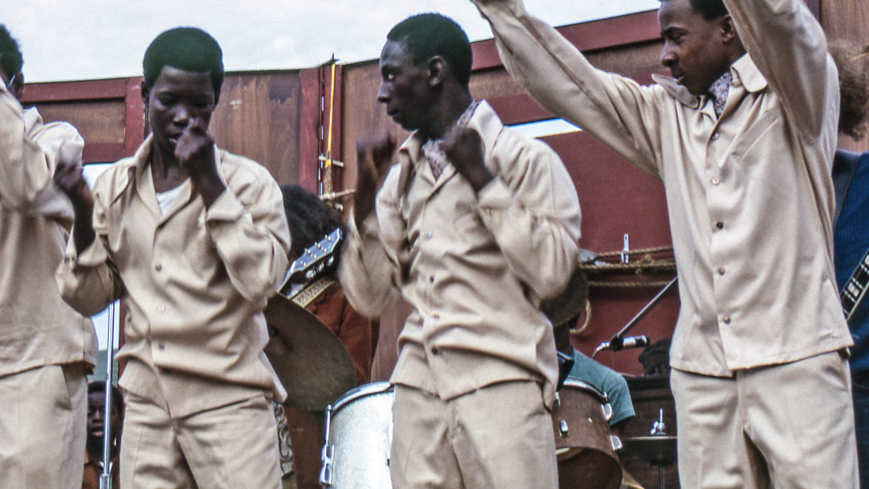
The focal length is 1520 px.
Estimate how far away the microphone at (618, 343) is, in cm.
735.9
